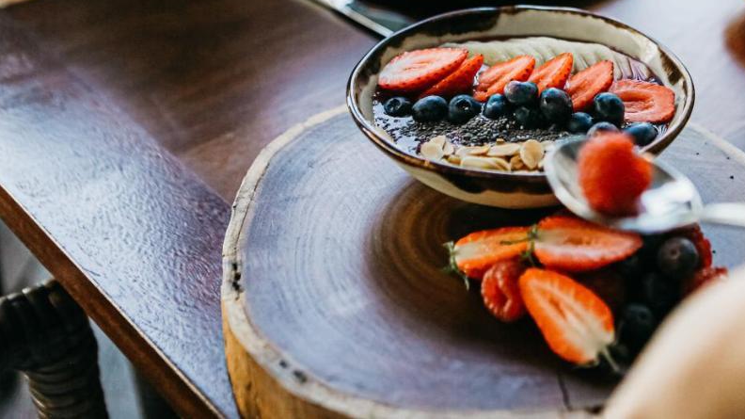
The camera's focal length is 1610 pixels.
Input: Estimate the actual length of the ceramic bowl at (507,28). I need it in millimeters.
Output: 159 mm
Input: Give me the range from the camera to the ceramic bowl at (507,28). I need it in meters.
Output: 0.812 m
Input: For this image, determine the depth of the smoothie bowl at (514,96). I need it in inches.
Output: 29.6 in
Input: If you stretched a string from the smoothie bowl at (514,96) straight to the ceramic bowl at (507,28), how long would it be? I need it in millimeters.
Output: 69 mm
